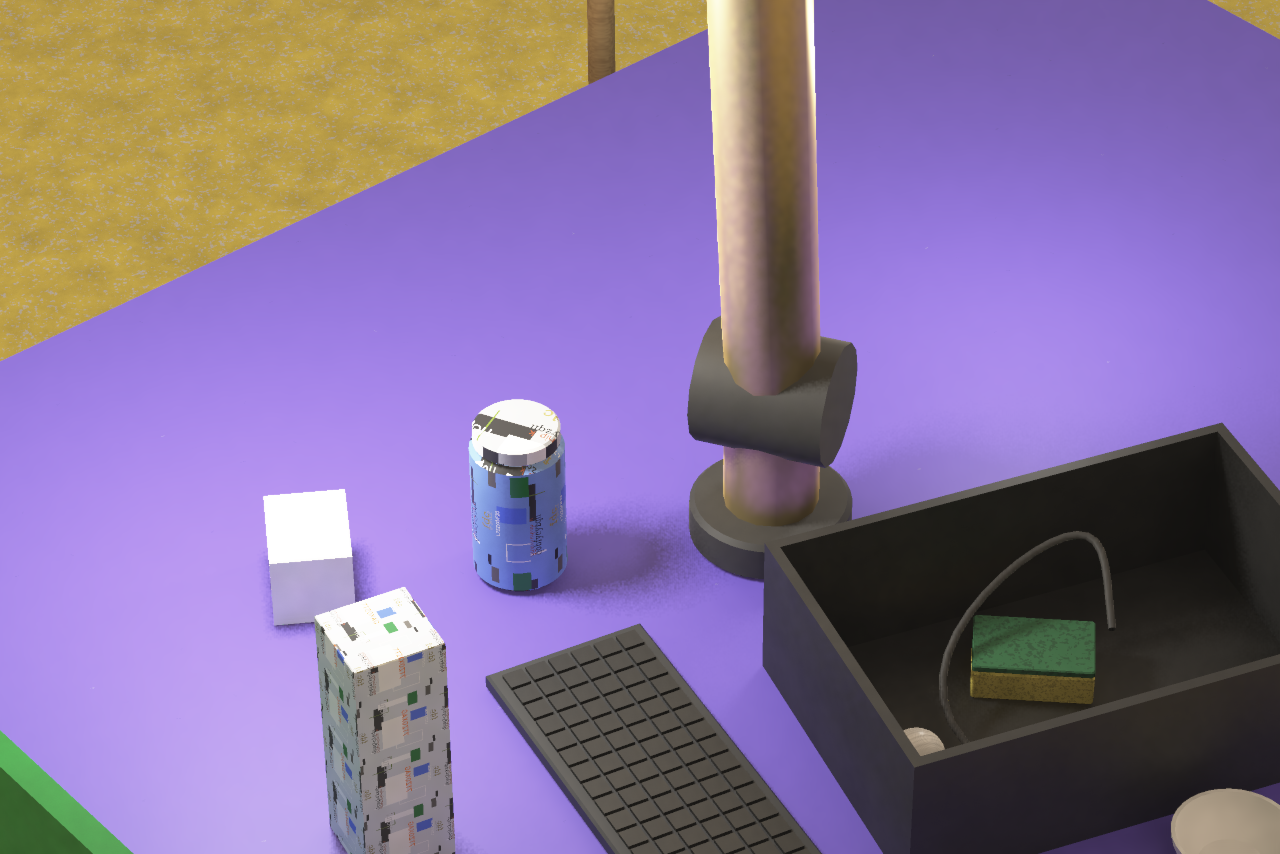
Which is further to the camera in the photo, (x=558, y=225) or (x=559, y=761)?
(x=558, y=225)

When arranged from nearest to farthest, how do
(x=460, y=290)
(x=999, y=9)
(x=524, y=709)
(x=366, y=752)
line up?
(x=366, y=752)
(x=524, y=709)
(x=460, y=290)
(x=999, y=9)

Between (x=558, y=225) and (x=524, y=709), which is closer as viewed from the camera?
(x=524, y=709)

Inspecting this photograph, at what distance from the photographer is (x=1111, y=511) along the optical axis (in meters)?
2.98

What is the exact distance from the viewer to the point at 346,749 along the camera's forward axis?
2715 mm

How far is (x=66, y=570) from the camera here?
304.1 cm

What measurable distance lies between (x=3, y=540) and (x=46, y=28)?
215.2 cm

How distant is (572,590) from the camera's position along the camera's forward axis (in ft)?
9.90

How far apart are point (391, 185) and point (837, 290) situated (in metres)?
0.42

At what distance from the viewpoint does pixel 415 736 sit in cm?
270.5

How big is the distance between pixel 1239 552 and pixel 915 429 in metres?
0.31

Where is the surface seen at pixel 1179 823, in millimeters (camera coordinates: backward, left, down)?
(-2776, -383, 281)

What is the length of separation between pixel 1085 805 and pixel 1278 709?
0.16m

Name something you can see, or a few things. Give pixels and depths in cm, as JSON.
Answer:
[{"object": "sponge", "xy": [1033, 659], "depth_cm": 290.0}]

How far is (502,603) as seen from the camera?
9.867 feet

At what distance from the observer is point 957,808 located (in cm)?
272.7

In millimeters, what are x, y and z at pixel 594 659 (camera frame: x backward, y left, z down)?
(-2931, 34, 174)

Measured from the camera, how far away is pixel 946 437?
316.7 cm
